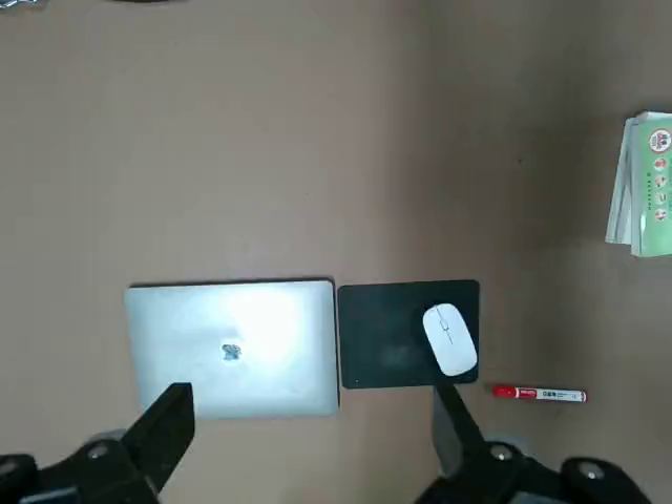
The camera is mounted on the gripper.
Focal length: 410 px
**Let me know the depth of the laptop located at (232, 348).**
60.4 cm

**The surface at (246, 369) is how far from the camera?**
61.0 cm

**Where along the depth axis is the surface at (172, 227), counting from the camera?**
58.2 cm

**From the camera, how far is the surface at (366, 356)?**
61.4 cm

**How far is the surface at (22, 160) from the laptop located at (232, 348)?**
39.5 cm

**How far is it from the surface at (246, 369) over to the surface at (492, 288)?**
38.5 cm

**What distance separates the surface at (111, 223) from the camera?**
58.1 cm

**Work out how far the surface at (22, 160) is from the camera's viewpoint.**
56.5 cm

